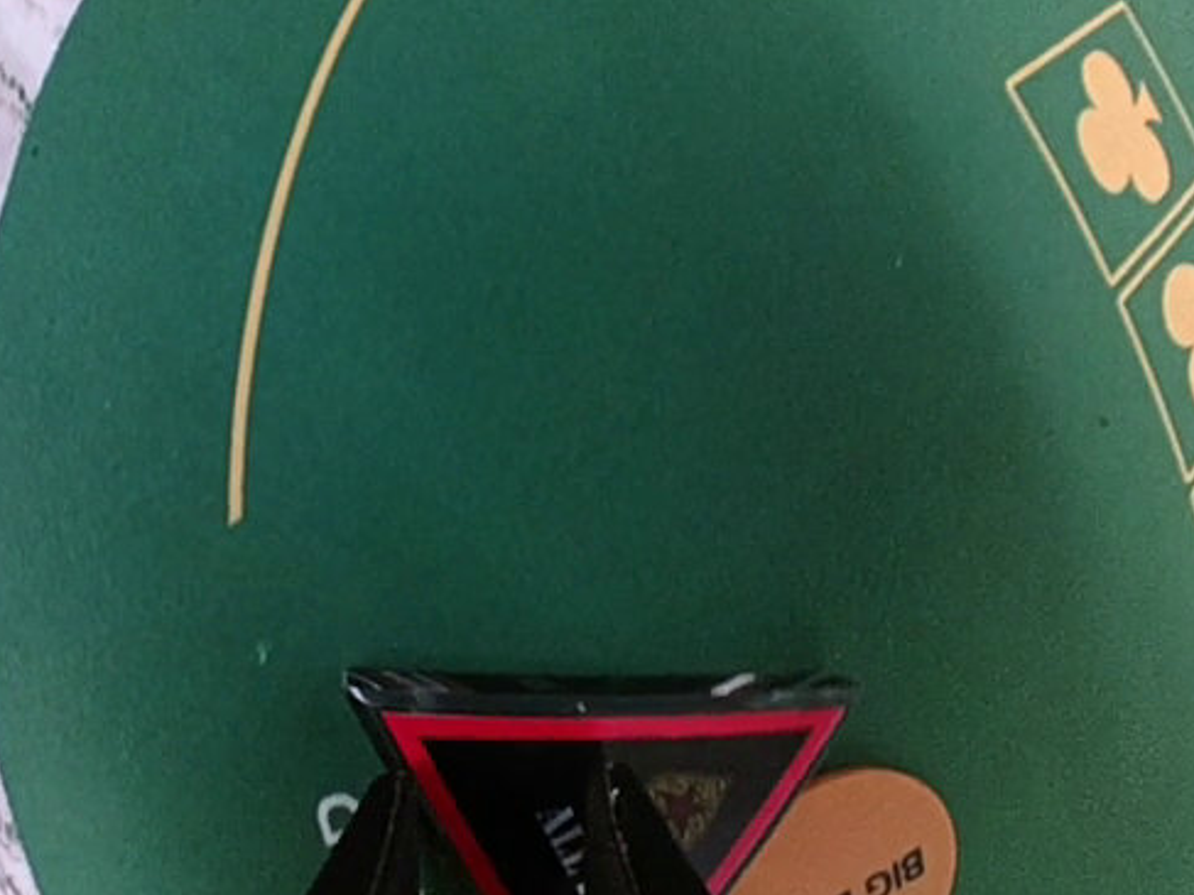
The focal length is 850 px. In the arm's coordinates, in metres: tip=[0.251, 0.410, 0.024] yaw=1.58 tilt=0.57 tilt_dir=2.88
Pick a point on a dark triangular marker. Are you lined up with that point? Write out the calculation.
Dark triangular marker: at (501, 754)
Going straight down, the gripper lands at: (503, 810)
Offset right in the picture ≈ -0.001 m
Offset up in the picture ≈ 0.009 m
Picture right, in the arm's axes = (cos(yaw), sin(yaw)) = (cos(1.58), sin(1.58)) = (-0.009, 1.000)
Picture up, in the arm's axes = (-sin(yaw), cos(yaw)) = (-1.000, -0.009)
Move = offset right × picture right + offset up × picture up = -0.001 × (-0.009, 1.000) + 0.009 × (-1.000, -0.009) = (-0.009, -0.001) m
Target = tip + move = (0.251, 0.410) + (-0.009, -0.001) = (0.242, 0.409) m
Length of the move = √((-0.009)² + (-0.001)²) = 0.009 m
Lined up (within 0.02 m)? 0.009 < 0.02, so yes
